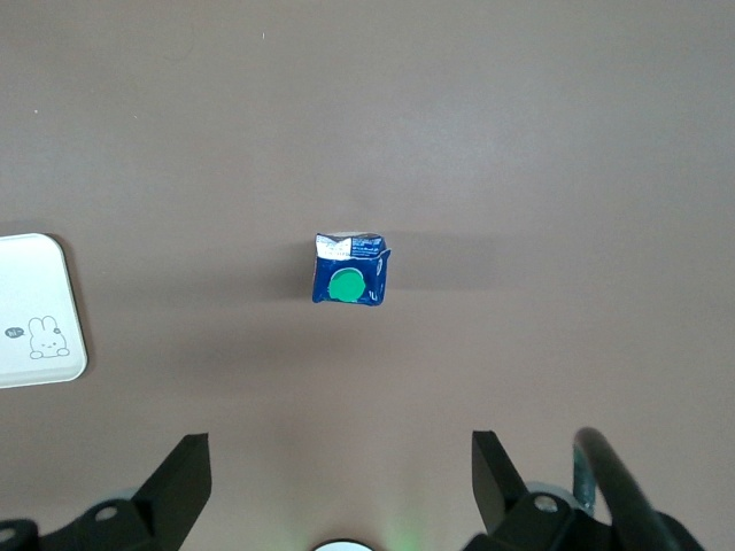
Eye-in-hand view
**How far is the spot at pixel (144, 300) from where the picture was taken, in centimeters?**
About 64.0 cm from the camera.

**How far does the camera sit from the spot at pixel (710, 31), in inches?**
It's roughly 22.2 in from the lens.

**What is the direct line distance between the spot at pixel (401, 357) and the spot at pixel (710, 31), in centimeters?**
The distance is about 58.7 cm.

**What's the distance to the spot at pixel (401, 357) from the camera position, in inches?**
Estimated at 25.6 in.

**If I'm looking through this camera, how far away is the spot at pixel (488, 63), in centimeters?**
Roughly 57.7 cm.

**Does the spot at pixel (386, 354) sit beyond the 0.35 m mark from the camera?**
yep

